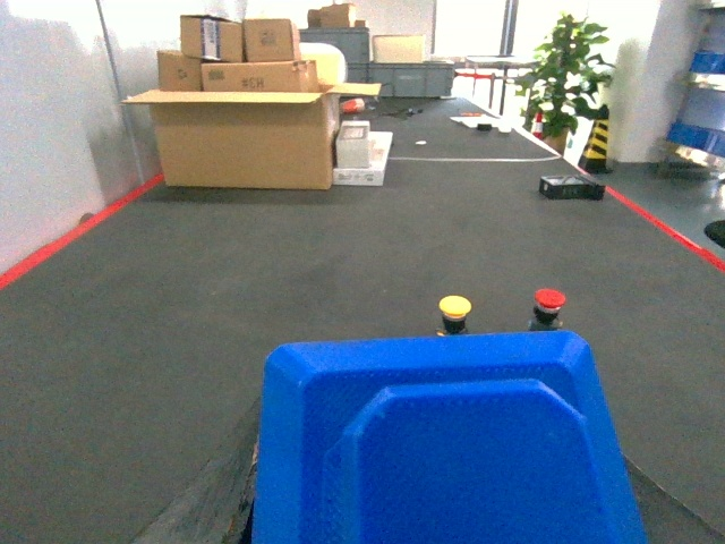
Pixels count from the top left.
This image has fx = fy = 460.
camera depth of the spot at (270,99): 1060 mm
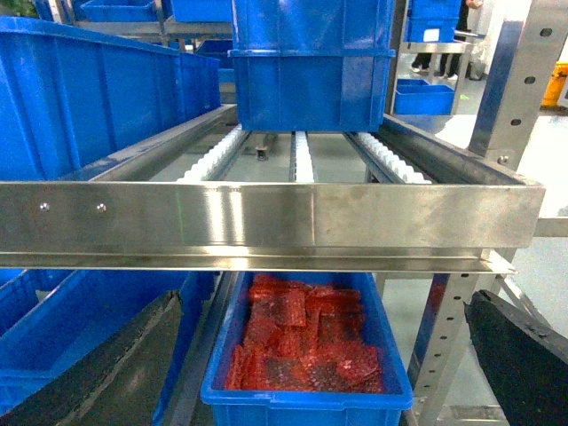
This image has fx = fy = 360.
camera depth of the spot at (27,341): 754 mm
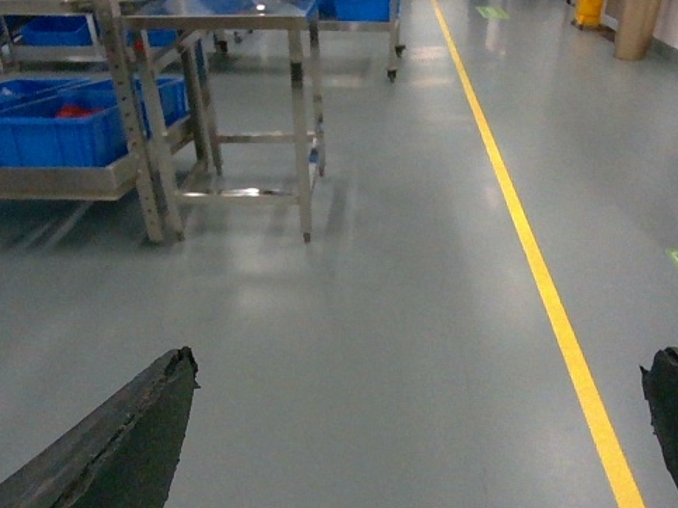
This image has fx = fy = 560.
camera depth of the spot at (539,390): 1408 mm
